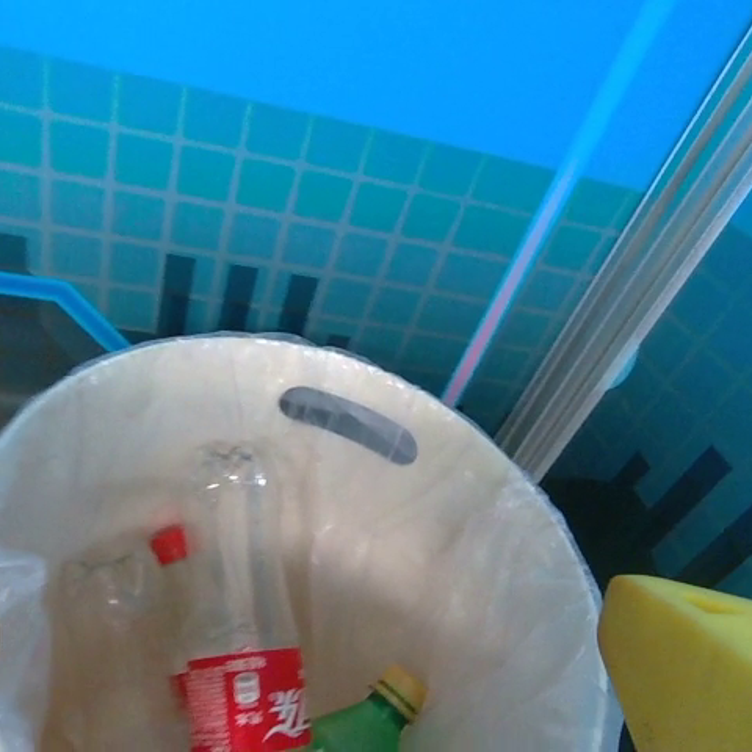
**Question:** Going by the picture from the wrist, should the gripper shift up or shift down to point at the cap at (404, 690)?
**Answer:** Move down in the image.

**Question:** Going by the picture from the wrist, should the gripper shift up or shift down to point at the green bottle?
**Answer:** Move down in the image.

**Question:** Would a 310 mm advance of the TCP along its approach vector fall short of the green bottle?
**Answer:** Nope.

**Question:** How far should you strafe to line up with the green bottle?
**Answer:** I'd say 46 mm right.

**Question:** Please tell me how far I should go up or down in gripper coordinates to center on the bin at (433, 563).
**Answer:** Move the gripper 187 mm down.

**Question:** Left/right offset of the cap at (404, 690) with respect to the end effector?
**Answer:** Just about 67 mm right.

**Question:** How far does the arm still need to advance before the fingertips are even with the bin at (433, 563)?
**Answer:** Looks like 213 mm.

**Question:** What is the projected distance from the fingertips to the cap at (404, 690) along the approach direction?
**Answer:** The cap at (404, 690): 173 mm.

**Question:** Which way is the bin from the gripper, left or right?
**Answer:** Going by the photo, right.

